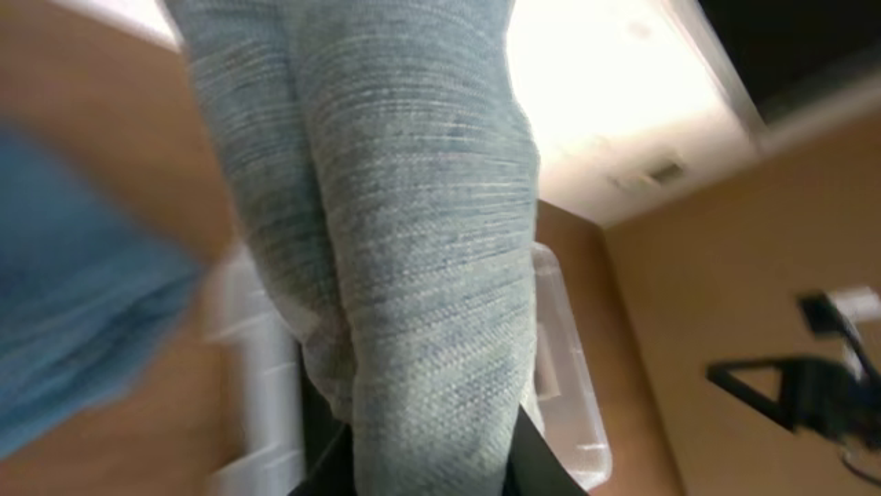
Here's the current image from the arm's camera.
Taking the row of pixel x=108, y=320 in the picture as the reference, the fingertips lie below it.
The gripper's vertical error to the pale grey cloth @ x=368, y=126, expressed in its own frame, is 0.06m up.
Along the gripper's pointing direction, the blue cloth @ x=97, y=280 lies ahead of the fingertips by 0.21m.
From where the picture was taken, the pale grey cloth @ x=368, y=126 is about 0.07m away.
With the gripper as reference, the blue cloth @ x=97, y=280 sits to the left.
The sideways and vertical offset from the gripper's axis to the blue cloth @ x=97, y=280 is 0.26m left and 0.09m down.
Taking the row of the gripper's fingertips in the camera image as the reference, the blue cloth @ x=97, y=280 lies above it.
